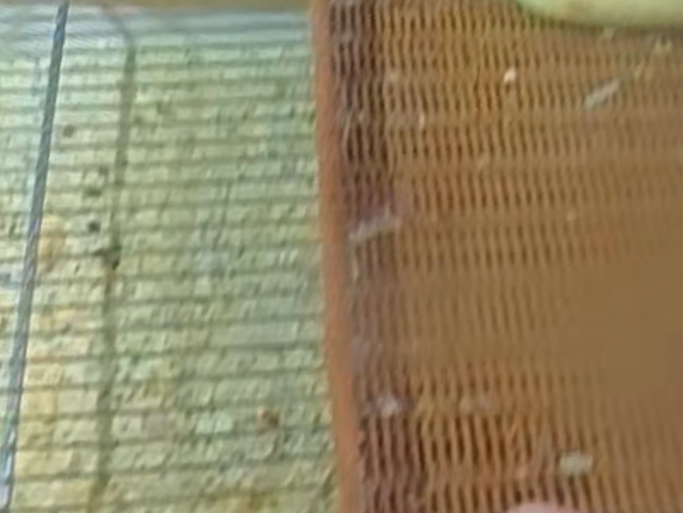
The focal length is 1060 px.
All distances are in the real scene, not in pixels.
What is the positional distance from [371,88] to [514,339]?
16.2 centimetres

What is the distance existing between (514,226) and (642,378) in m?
0.098

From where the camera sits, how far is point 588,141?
0.531m

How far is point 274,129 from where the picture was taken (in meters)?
0.552

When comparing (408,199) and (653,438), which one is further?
(408,199)

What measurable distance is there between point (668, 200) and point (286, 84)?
0.208 metres

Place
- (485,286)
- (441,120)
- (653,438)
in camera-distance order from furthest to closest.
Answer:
1. (441,120)
2. (485,286)
3. (653,438)

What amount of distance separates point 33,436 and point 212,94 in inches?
7.83

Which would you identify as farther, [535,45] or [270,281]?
[535,45]

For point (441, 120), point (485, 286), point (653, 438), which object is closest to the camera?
point (653, 438)

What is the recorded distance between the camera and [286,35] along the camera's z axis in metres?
0.585

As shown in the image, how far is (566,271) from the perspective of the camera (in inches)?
19.44

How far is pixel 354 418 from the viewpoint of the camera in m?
0.448

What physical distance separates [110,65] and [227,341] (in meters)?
0.184

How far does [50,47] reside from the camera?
58.3 cm

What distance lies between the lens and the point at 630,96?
54.7cm

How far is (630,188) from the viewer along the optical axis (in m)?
0.517

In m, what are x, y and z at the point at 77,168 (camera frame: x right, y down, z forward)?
(-0.134, -0.045, 0.546)

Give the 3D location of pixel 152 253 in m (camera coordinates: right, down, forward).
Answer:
(-0.092, -0.001, 0.521)

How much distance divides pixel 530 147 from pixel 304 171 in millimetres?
114

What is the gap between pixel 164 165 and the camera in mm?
543

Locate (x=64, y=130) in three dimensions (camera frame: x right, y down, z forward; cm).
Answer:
(-14.3, -6.5, 55.5)

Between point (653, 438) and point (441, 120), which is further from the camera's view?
point (441, 120)
